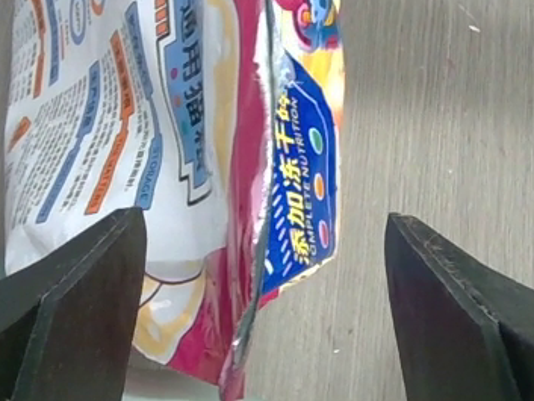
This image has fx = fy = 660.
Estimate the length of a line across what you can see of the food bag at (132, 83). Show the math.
Real size ≈ 17.5 cm
Edges: (10, 79), (343, 92)
Size in the image = √((343 - 10)² + (92 - 79)²) = 333 px
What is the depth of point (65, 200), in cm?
23.3
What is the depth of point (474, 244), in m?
0.44
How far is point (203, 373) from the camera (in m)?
0.17
